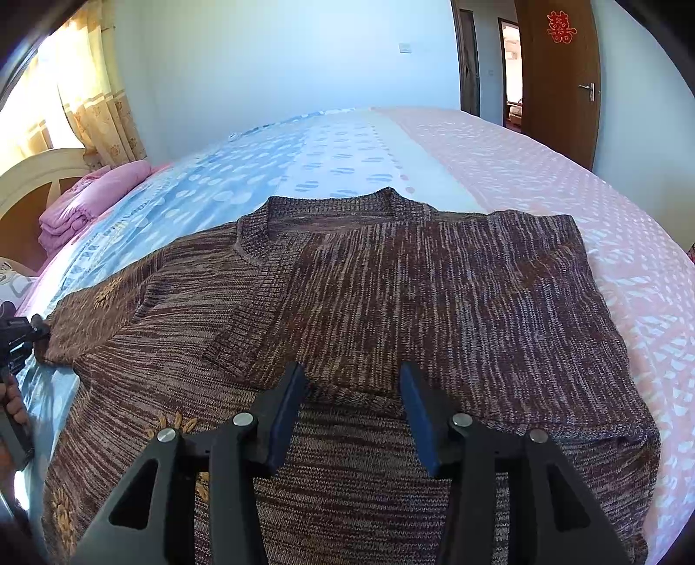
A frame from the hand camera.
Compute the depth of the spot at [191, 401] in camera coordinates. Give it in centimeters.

12.1

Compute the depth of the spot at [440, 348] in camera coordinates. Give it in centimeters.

12.4

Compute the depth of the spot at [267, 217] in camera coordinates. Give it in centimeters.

24.5

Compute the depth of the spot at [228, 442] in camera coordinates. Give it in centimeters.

6.1

